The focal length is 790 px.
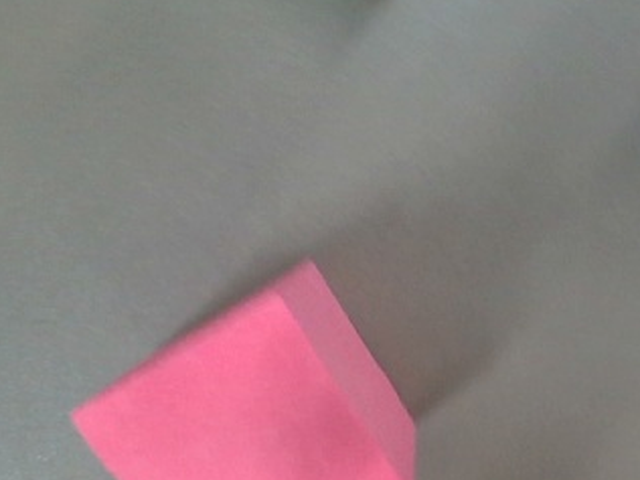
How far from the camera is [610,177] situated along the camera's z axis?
226mm

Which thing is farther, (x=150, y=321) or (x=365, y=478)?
(x=150, y=321)

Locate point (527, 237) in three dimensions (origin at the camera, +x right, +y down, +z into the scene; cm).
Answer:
(6.2, -0.1, 23.2)

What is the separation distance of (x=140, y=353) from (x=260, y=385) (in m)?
0.074

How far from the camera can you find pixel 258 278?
0.244 m

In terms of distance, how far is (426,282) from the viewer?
237 mm

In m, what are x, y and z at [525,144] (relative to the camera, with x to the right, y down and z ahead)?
(0.061, -0.028, 0.229)

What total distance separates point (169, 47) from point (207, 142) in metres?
0.028

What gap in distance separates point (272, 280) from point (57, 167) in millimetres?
70

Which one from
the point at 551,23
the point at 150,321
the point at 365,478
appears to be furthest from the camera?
the point at 150,321

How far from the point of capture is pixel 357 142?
9.31 inches

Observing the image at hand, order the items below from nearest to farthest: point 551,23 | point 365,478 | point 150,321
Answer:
point 365,478 → point 551,23 → point 150,321

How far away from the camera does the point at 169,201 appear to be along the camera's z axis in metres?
0.245

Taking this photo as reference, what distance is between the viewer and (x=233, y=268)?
0.802 feet

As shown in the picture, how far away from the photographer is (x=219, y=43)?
239 mm

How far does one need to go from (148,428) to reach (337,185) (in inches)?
3.54

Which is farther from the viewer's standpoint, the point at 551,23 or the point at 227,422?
the point at 551,23

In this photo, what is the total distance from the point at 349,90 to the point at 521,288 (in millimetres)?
78

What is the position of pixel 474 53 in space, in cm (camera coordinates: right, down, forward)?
(4.5, -5.4, 22.9)

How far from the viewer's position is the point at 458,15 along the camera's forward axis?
0.752 ft

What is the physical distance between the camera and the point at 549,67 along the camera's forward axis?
22.6 centimetres

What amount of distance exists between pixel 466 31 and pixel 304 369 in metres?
0.110

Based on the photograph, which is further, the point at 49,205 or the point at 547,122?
the point at 49,205
